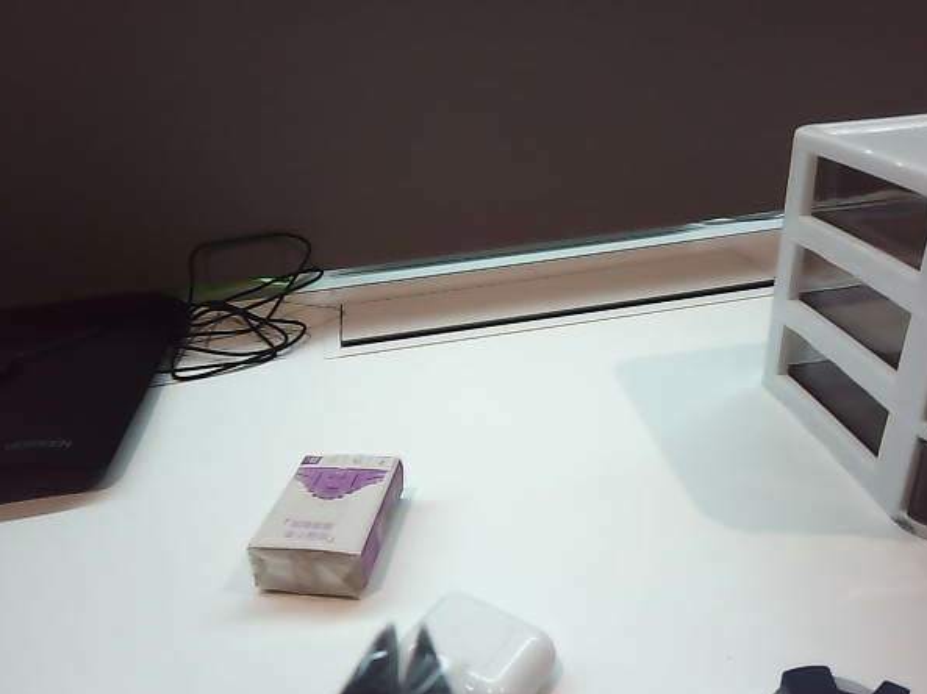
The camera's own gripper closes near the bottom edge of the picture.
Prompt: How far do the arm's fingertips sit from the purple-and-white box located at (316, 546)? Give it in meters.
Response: 0.237

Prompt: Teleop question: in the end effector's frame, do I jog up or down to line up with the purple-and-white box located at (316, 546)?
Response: down

